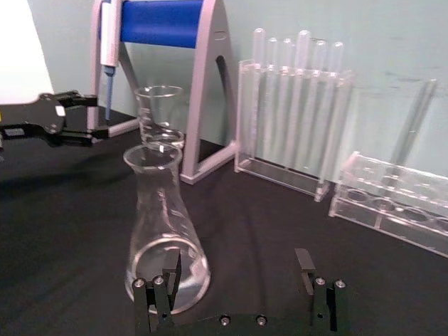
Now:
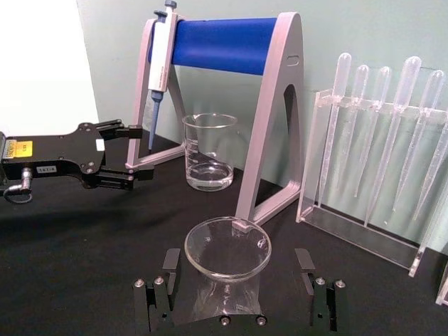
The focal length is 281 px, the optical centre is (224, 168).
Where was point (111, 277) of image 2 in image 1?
[80, 219]
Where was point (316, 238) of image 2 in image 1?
[249, 181]
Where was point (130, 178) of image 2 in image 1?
[89, 136]
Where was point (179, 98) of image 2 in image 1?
[133, 75]
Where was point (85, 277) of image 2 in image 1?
[58, 221]
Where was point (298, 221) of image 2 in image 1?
[236, 171]
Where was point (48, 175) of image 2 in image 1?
[16, 137]
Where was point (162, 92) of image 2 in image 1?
[114, 67]
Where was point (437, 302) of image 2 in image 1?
[330, 215]
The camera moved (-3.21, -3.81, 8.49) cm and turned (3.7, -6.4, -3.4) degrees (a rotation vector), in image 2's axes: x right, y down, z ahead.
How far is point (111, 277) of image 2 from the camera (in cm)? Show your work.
Same point in image 1: (80, 219)
Lens distortion: small
Without the rotation = (80, 219) rotated by (-3.7, 6.4, 3.4) degrees = (113, 228)
Shift in y = 228 − 277 = -49 px
Pixels from centre = 228 − 168 = 60 px
Depth = (focal length × move down − pixels from centre × move ahead) ÷ shift = (281 × (-3.81) − 60 × 8.49) ÷ (-49) = (-1070.61 − 509.4) ÷ (-49) = -1580.01 ÷ (-49) = 32.2 cm
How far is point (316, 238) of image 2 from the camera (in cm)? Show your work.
Same point in image 1: (249, 181)
Lens distortion: small
Without the rotation = (249, 181) rotated by (-3.7, 6.4, 3.4) degrees = (280, 202)
Shift in x = 280 − 316 = -36 px
Pixels from centre = 280 − 224 = 56 px
Depth = (focal length × move right − pixels from centre × move ahead) ÷ shift = (281 × (-3.21) − 56 × 8.49) ÷ (-36) = (-902.01 − 475.44) ÷ (-36) = -1377.45 ÷ (-36) = 38.3 cm
